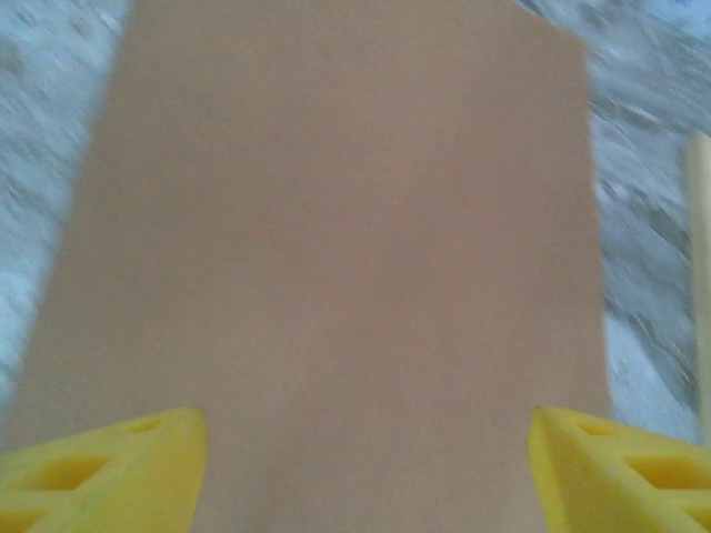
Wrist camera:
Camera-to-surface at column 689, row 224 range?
35.4cm

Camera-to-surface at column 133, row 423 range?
8.1cm

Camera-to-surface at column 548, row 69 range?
32.5cm

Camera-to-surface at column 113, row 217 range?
17.8cm

